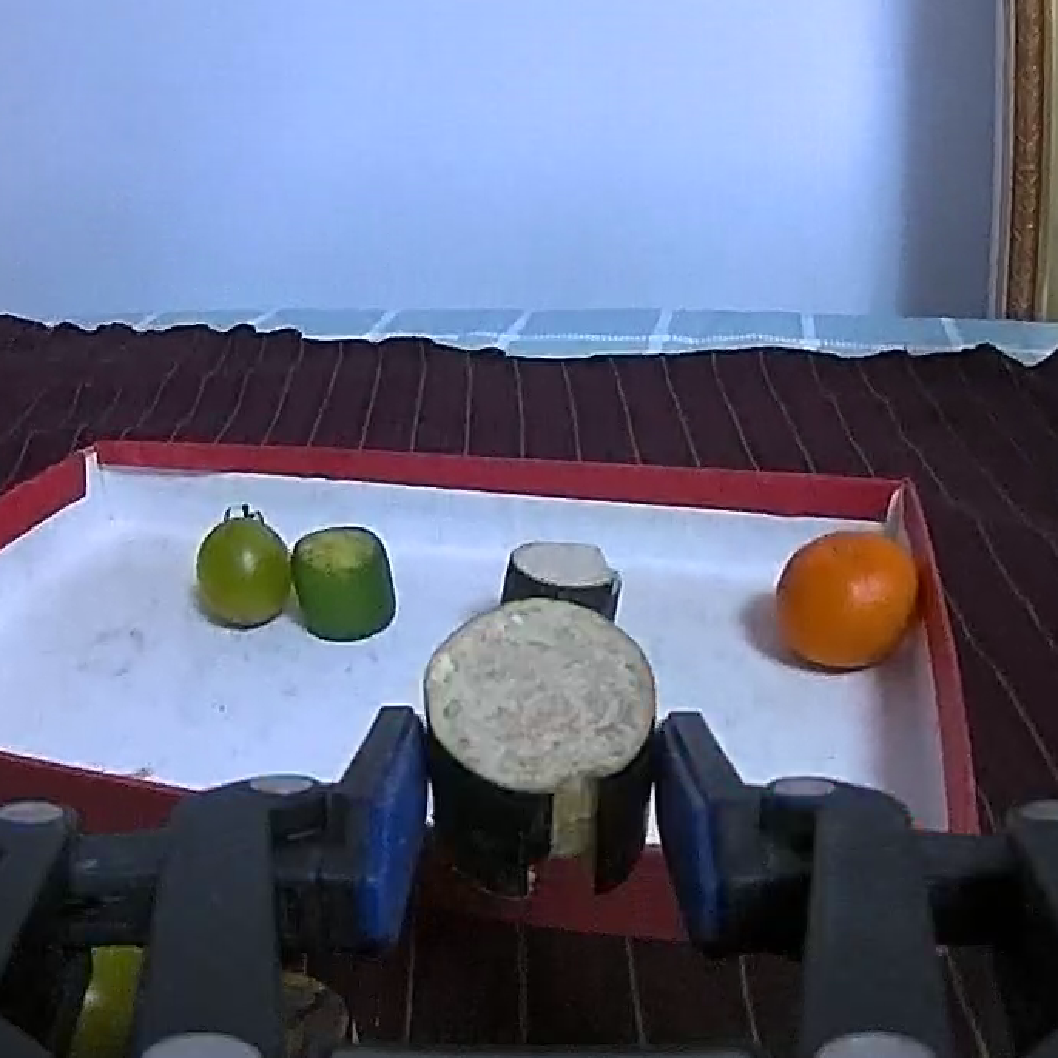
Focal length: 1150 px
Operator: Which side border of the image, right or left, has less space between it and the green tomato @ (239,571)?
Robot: left
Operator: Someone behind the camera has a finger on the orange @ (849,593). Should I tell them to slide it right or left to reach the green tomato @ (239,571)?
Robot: left
